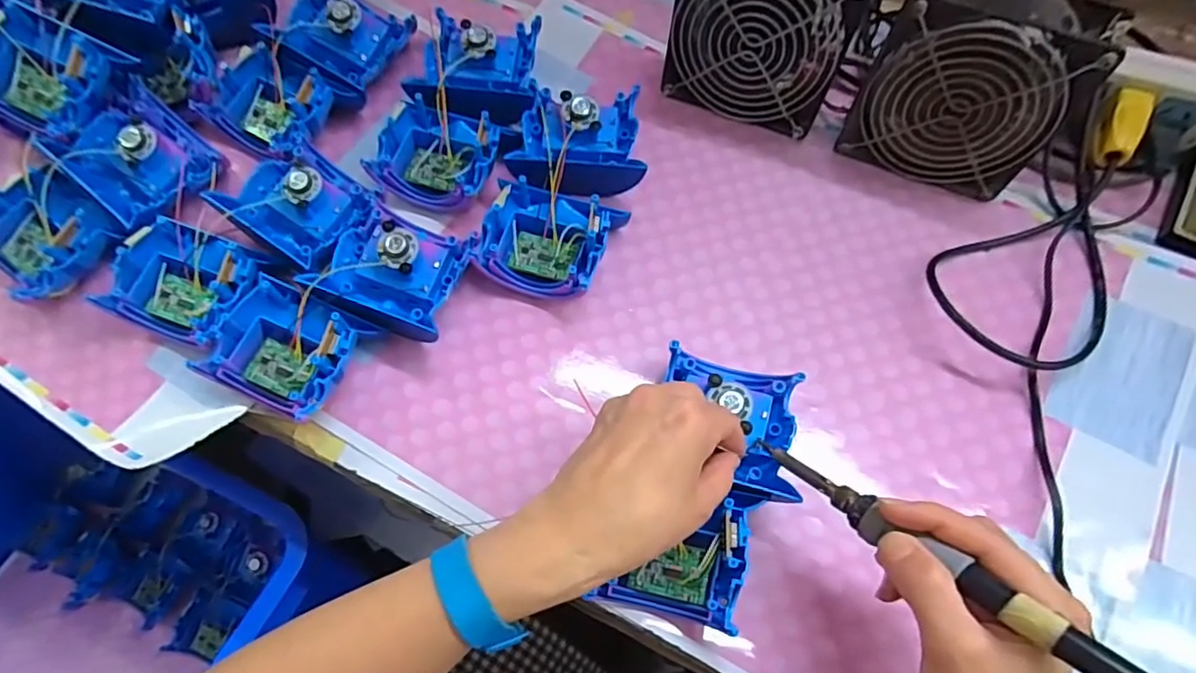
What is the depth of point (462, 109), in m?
0.433
